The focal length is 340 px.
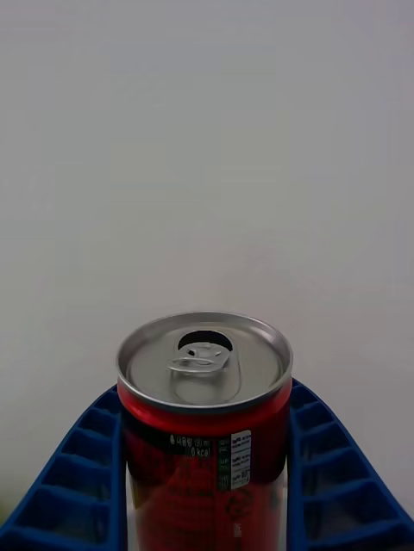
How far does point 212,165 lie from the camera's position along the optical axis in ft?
0.80

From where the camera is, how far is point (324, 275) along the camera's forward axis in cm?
25.6

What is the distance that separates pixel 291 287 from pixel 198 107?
14.9 cm

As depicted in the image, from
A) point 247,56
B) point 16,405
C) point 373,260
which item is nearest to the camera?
point 247,56

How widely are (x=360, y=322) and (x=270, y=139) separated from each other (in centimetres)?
15.4

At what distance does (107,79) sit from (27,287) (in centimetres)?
17.3

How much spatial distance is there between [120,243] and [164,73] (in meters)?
0.12

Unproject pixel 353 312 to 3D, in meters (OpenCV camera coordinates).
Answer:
(0.114, 0.028, 0.261)

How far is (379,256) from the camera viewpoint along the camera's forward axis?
249mm

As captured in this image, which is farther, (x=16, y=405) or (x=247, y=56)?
(x=16, y=405)

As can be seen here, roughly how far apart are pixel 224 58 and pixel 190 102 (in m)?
0.04

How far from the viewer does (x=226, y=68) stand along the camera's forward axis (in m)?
0.23

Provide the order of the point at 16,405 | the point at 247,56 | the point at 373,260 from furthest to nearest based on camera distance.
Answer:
the point at 16,405 → the point at 373,260 → the point at 247,56

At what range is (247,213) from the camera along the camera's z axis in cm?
25.0

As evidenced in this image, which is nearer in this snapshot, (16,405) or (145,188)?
(145,188)

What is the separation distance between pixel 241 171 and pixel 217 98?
5.3 cm

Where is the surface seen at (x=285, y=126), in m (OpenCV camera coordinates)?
(0.056, -0.104, 0.234)

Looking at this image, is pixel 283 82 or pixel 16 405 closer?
pixel 283 82

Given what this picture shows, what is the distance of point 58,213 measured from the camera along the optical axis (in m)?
0.26

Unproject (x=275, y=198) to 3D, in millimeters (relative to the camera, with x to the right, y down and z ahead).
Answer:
(51, -57, 246)

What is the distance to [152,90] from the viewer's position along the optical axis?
0.776ft

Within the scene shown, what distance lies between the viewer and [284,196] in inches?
9.65

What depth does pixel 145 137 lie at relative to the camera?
24.4 cm
